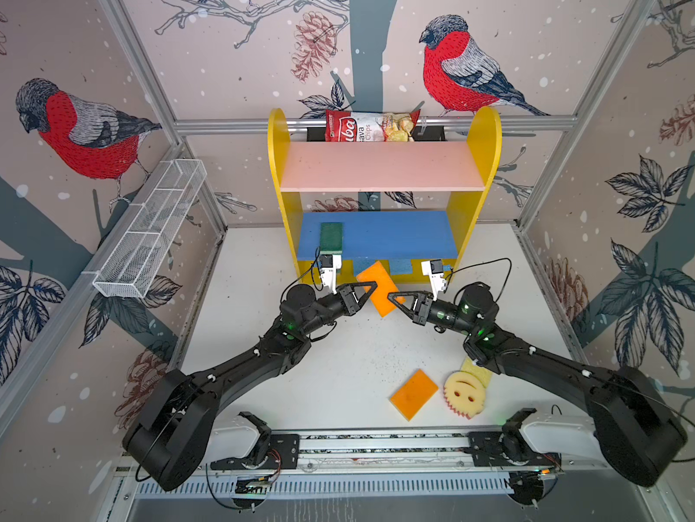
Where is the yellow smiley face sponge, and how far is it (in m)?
(465, 393), 0.809 m
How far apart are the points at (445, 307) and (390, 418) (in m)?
0.35
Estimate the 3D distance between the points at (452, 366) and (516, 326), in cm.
24.9
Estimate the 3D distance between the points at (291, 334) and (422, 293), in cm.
29.7
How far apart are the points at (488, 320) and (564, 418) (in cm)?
21.2
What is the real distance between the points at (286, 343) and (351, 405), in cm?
31.1
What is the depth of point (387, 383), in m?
0.85
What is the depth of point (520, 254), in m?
1.15
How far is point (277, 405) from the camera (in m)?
0.83
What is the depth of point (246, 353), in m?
0.56
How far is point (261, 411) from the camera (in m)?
0.82
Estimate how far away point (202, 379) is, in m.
0.47
